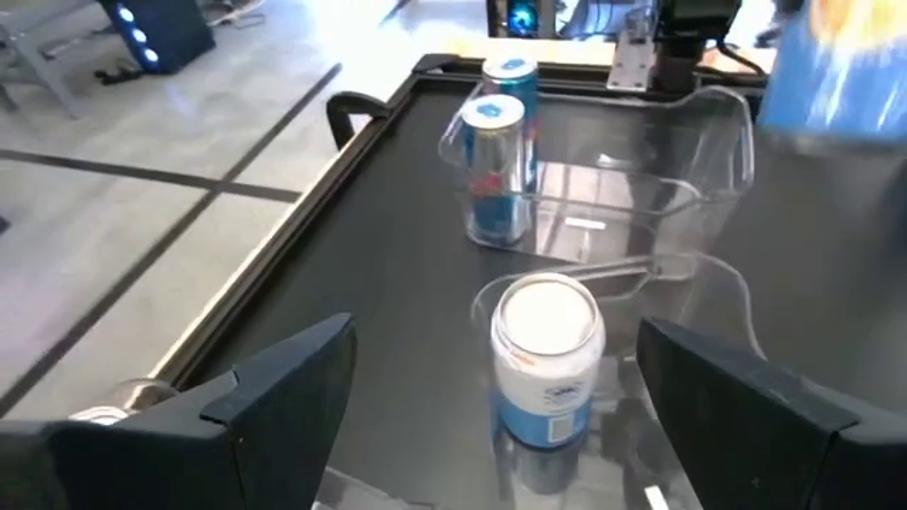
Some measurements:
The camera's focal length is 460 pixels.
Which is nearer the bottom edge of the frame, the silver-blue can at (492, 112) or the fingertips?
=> the fingertips
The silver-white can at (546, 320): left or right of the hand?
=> right
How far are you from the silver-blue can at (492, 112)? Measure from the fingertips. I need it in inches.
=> 12.1 inches
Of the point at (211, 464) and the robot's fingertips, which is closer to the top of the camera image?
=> the robot's fingertips
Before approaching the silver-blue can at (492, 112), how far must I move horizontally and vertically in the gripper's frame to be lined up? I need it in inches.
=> right 0.7 inches / up 1.6 inches
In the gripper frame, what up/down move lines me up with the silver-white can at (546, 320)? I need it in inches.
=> down 2.6 inches
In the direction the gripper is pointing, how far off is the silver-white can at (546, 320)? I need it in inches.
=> 5.4 inches
